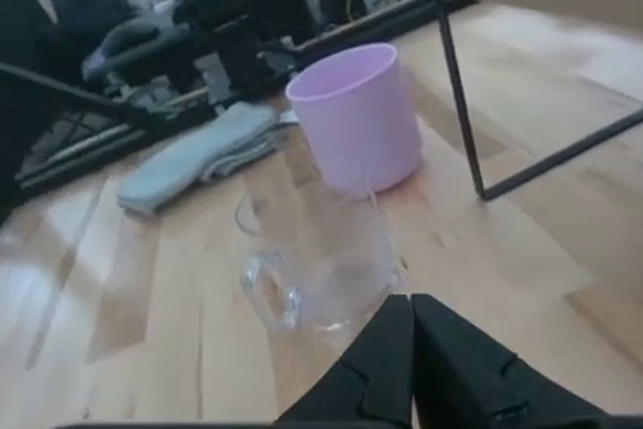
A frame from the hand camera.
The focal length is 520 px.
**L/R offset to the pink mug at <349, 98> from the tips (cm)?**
1.5 centimeters to the left

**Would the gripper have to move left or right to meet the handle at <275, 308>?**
left

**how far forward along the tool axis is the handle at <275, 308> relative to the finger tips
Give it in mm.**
~196 millimeters

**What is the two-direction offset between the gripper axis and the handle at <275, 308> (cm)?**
6.2 centimeters to the left, then 11.1 centimeters down

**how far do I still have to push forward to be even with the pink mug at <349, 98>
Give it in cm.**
~25.4 centimeters

